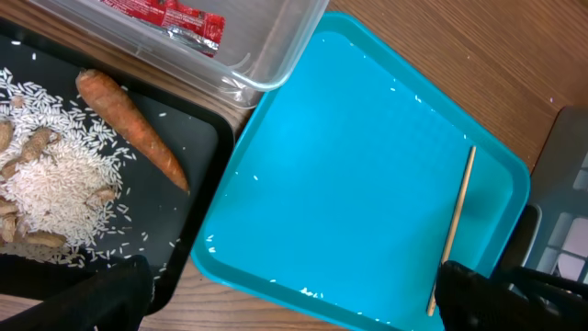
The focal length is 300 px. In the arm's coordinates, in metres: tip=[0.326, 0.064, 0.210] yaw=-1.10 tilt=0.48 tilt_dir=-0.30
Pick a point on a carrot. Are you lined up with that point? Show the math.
Carrot: pixel (105, 97)
Where the gripper would land: (222, 177)
Gap right in the picture ≈ -0.091 m
Gap up in the picture ≈ 0.070 m
Picture right, in the arm's axes = (cos(yaw), sin(yaw)) = (cos(-1.10), sin(-1.10)) = (0.454, -0.891)
Picture up, in the arm's axes = (-sin(yaw), cos(yaw)) = (0.891, 0.454)
Move = gap right · picture right + gap up · picture up = -0.091 · (0.454, -0.891) + 0.070 · (0.891, 0.454) = (0.021, 0.113) m
Target = tip + move = (0.326, 0.064) + (0.021, 0.113) = (0.347, 0.177) m
Length of the move = √(0.021² + 0.113²) = 0.115 m
Lined up (within 0.02 m)? 0.115 ≥ 0.02, so no
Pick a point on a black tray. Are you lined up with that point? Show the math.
Black tray: pixel (168, 211)
Where the gripper would land: (222, 177)
Gap right in the picture ≈ -0.050 m
Gap up in the picture ≈ -0.033 m
Picture right, in the arm's axes = (cos(yaw), sin(yaw)) = (cos(-1.10), sin(-1.10)) = (0.454, -0.891)
Picture up, in the arm's axes = (-sin(yaw), cos(yaw)) = (0.891, 0.454)
Move = gap right · picture right + gap up · picture up = -0.050 · (0.454, -0.891) + (-0.033) · (0.891, 0.454) = (-0.052, 0.030) m
Target = tip + move = (0.326, 0.064) + (-0.052, 0.030) = (0.274, 0.094) m
Length of the move = √((-0.052)² + 0.030²) = 0.060 m
Lined up (within 0.02 m)? 0.060 ≥ 0.02, so no
